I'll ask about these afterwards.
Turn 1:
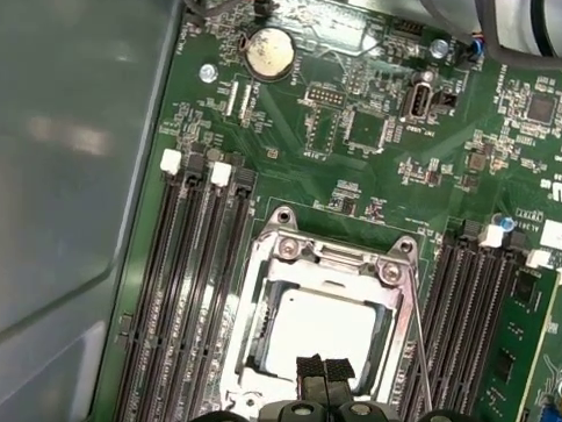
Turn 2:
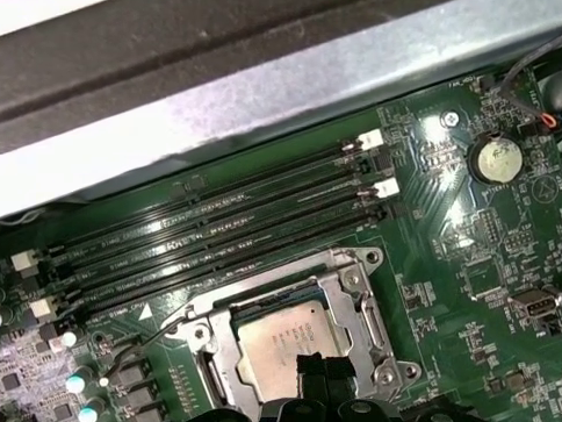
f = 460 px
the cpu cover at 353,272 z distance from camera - 20.0 cm
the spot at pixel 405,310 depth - 20.7 cm
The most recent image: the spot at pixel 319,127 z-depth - 19.8 cm
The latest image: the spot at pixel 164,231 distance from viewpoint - 20.1 cm
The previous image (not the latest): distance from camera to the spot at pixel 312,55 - 19.7 cm
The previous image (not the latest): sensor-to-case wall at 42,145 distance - 11.5 cm
